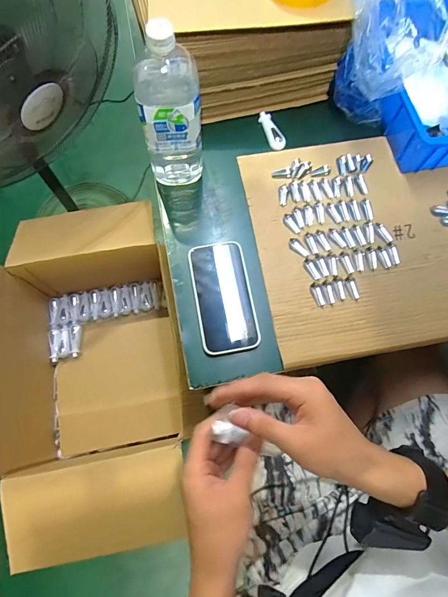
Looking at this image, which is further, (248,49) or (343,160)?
(343,160)

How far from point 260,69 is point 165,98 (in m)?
0.163

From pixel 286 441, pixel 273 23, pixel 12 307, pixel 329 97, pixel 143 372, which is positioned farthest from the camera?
pixel 143 372

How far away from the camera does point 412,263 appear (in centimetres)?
54.0

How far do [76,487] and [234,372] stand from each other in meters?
0.337

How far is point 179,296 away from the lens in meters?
0.516

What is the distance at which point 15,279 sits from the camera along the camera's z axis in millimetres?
721

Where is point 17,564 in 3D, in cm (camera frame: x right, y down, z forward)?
(-33.4, 43.0, 57.3)

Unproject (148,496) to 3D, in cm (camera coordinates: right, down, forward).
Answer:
(-12.0, 31.6, 56.6)

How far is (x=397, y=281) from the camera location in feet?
1.749

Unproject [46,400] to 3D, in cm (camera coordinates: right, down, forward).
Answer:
(-39.1, 22.4, 77.9)

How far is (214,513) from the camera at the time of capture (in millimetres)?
306

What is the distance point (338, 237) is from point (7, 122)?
0.591m

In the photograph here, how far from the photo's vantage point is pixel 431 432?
1.957 feet

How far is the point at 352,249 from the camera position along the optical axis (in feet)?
1.776

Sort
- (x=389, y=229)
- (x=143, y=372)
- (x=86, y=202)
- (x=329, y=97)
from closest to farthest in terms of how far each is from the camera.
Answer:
(x=389, y=229) < (x=329, y=97) < (x=143, y=372) < (x=86, y=202)

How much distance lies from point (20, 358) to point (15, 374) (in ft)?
0.119

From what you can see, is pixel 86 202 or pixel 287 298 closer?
pixel 287 298

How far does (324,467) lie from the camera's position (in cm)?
29.7

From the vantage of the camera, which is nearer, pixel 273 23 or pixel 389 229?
pixel 273 23

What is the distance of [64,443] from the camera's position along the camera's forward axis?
782 millimetres

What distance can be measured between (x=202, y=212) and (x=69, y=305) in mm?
472

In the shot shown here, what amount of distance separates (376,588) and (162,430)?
56.5 cm
